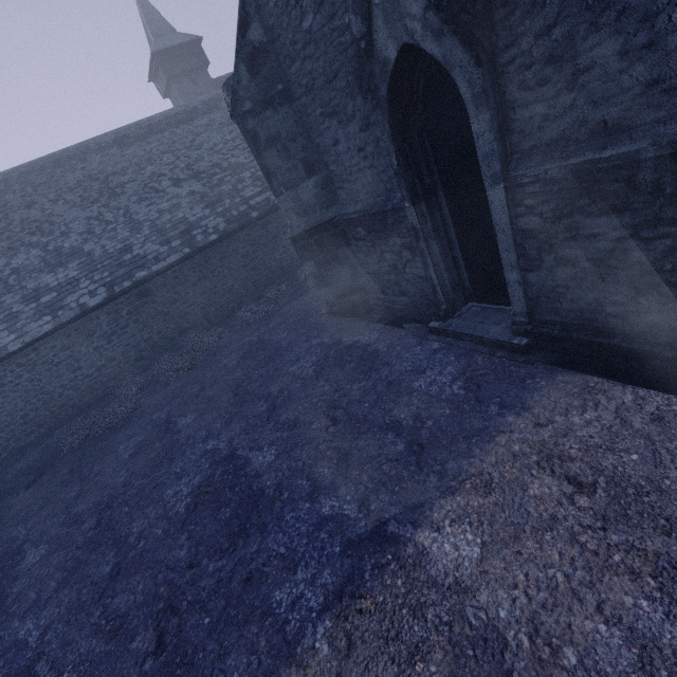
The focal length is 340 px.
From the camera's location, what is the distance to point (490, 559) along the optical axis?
9.98 feet

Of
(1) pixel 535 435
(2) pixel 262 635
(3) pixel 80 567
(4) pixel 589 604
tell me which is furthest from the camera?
(3) pixel 80 567

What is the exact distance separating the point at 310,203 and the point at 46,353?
36.1 feet

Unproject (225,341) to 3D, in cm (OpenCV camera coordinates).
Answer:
(-389, 9, 1170)

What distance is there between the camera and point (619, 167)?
310cm

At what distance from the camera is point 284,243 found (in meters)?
15.3

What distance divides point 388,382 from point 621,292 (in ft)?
10.9

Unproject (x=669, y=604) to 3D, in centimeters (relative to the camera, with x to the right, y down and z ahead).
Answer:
(230, 185, 236)

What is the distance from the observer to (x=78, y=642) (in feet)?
13.8

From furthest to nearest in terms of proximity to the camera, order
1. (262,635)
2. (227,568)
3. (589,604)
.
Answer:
(227,568), (262,635), (589,604)

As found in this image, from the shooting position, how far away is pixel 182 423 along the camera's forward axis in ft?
26.0

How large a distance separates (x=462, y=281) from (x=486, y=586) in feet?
15.5

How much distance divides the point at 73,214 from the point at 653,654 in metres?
18.9

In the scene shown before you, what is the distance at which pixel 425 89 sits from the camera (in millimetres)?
4656

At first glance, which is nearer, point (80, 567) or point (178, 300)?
point (80, 567)

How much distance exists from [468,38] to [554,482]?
4624 millimetres

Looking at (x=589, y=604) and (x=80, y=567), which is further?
(x=80, y=567)

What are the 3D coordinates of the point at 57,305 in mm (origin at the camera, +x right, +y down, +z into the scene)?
(-9924, -1177, 11961)

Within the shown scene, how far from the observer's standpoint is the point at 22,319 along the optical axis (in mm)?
11641

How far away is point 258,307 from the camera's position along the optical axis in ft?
40.5

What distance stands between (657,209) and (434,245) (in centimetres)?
297

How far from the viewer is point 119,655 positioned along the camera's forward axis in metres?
3.82

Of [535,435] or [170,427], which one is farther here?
[170,427]
